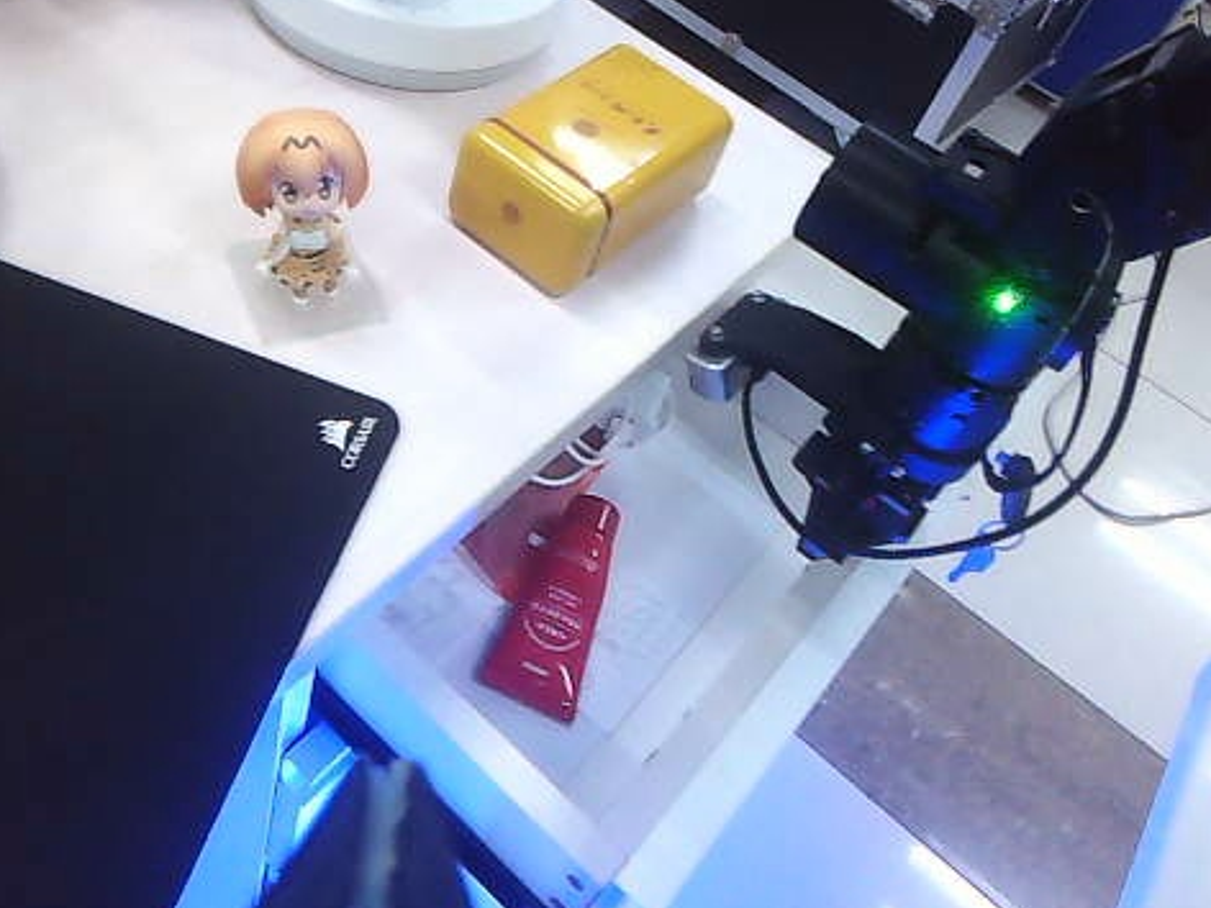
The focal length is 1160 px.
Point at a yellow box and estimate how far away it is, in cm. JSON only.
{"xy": [565, 175], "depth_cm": 55.6}
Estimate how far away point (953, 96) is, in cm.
172.9
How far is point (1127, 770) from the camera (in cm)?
130.9
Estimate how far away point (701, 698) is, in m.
0.632
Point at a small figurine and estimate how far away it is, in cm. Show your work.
Position in the image: (304, 168)
Edge pixels: (283, 110), (335, 285)
Apparent size = sqrt((335 - 283)**2 + (285 - 110)**2) = 183 px
True size ~ 8.1 cm
Distance from the camera = focal length * true size / apparent size = 1160 * 8.1 / 183 = 51.3 cm
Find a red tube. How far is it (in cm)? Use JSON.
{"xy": [537, 657], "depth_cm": 61.6}
